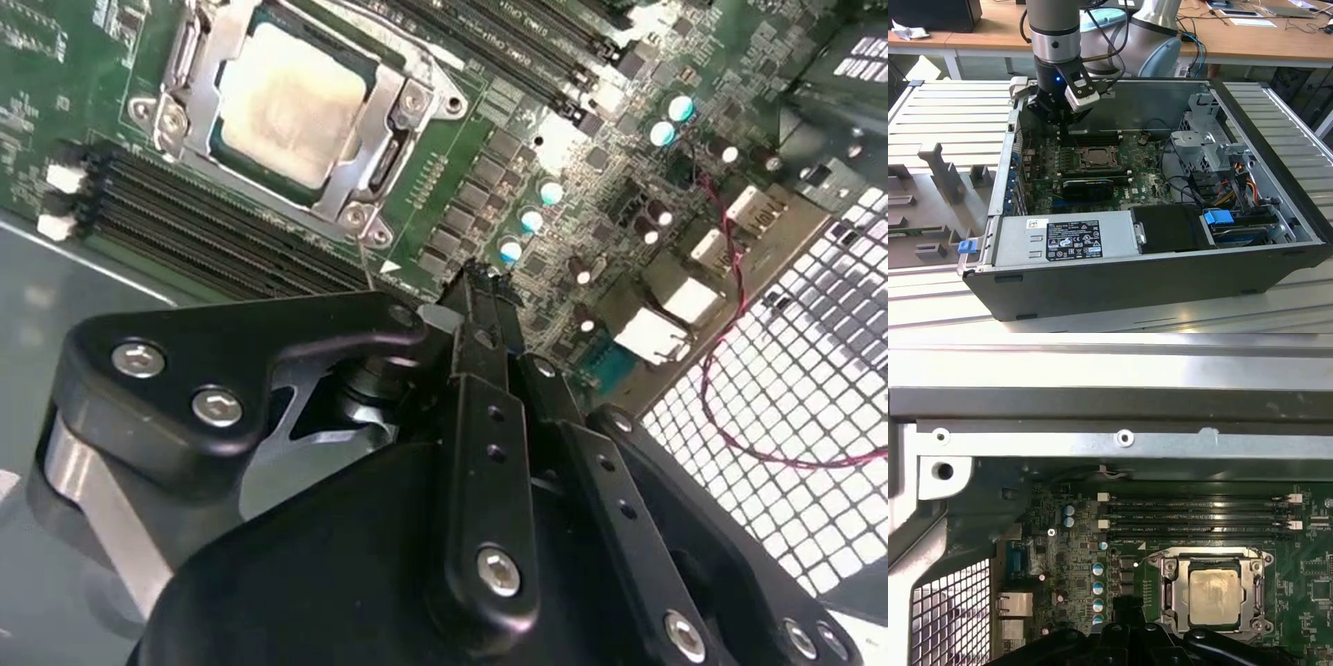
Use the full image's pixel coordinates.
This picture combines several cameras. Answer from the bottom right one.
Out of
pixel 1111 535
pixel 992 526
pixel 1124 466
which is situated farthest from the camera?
pixel 1111 535

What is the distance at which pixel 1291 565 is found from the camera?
22.4cm

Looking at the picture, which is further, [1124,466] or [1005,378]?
[1005,378]

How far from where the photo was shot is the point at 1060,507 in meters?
0.223

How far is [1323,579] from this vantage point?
22.4 centimetres

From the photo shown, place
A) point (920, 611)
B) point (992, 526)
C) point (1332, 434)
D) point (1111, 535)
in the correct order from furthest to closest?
point (1111, 535)
point (992, 526)
point (920, 611)
point (1332, 434)

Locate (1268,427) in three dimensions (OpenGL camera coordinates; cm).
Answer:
(4.4, 2.1, -7.5)

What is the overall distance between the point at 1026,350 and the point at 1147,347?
11.1 centimetres

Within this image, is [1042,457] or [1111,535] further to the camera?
[1111,535]

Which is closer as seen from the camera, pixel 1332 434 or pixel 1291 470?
pixel 1332 434

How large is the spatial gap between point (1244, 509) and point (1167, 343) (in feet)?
0.540

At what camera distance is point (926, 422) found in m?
0.075

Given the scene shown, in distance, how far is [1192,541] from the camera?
22.2 cm

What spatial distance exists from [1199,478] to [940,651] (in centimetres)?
19.7

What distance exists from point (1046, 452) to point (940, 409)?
3.1cm

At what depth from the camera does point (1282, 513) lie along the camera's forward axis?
217 millimetres

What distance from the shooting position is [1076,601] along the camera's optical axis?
221 millimetres

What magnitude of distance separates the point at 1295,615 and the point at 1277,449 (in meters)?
0.212

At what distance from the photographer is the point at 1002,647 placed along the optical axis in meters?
0.197

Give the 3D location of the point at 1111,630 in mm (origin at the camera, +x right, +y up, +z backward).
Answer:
(1, -52, -113)

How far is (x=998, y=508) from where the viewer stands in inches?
5.25

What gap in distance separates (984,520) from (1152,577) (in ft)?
0.471

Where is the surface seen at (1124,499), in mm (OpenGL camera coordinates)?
(13, 2, -221)
